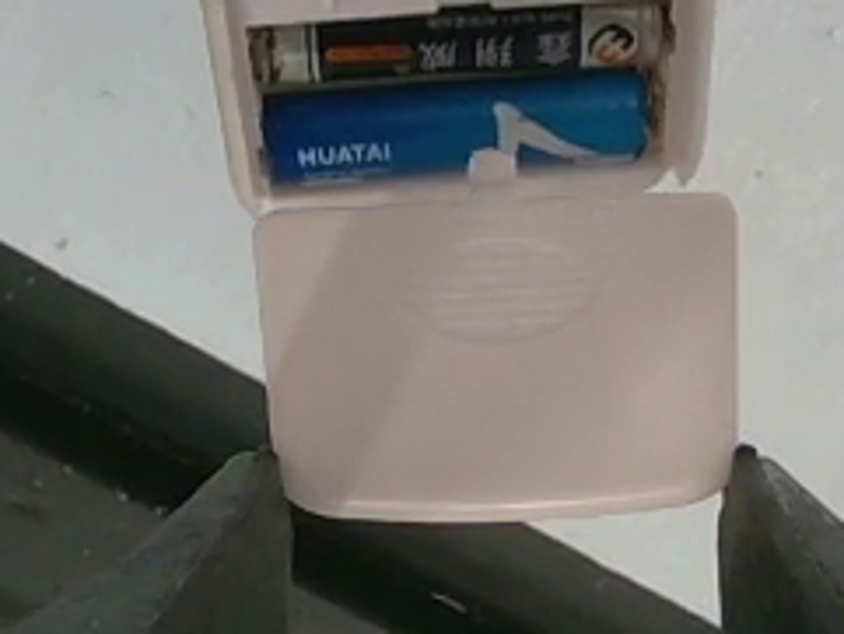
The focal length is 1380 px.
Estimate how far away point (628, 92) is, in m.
0.138
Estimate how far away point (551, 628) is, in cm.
34.6
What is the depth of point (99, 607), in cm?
10.0
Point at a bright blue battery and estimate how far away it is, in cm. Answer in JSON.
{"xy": [453, 131], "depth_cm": 13.7}
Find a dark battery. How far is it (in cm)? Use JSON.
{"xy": [453, 43], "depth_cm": 13.4}
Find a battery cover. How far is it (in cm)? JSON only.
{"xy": [499, 338], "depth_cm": 14.5}
